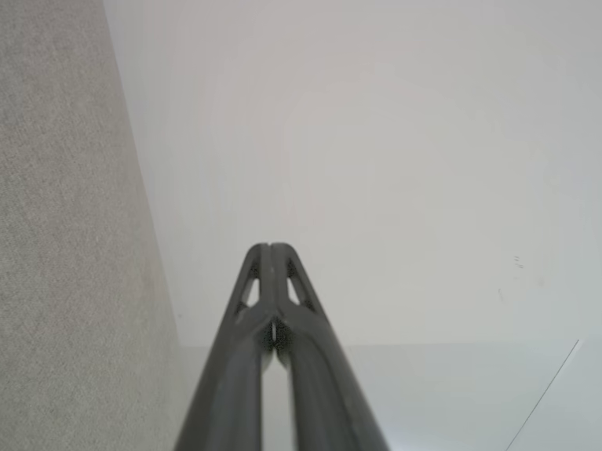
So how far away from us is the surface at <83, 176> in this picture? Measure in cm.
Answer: 27.3
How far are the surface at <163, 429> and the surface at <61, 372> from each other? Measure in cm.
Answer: 26.3
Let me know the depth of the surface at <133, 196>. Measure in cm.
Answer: 37.9
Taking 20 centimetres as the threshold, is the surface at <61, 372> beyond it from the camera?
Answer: yes
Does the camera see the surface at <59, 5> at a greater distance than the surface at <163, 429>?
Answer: no
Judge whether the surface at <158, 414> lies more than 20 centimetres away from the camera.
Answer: yes
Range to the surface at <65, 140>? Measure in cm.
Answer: 24.9
